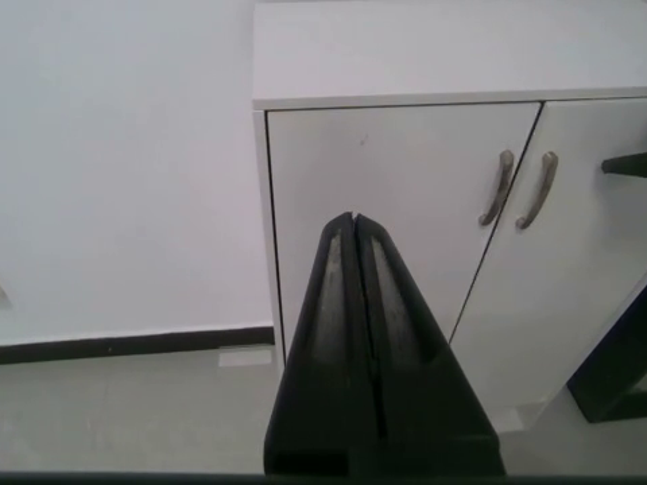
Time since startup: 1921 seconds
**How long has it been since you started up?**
It has been 1921 seconds since I started up.

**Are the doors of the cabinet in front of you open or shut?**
Shut

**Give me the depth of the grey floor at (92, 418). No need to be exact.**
89 cm

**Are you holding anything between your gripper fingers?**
No, there is nothing between my gripper fingers.

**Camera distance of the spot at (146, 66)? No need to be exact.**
57 cm

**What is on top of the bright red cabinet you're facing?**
The cabinet is white, not red.

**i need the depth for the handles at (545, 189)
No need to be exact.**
42 cm

